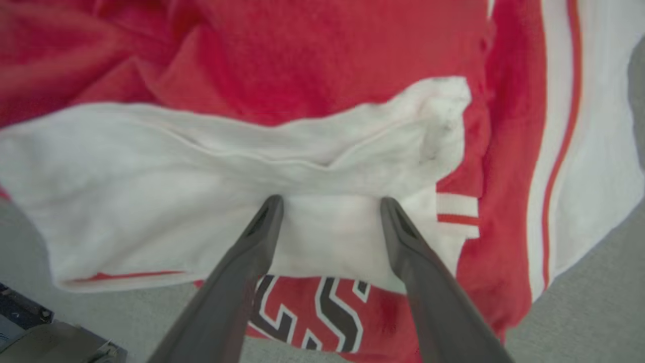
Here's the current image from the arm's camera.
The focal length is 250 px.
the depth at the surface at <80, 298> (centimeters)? Its depth is about 14.3 cm.
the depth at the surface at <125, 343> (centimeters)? Its depth is about 14.8 cm.
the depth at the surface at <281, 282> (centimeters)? Its depth is about 11.2 cm.
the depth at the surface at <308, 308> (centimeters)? Its depth is about 11.0 cm.
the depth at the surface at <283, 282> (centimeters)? Its depth is about 11.2 cm.
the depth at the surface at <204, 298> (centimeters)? Its depth is about 6.4 cm.
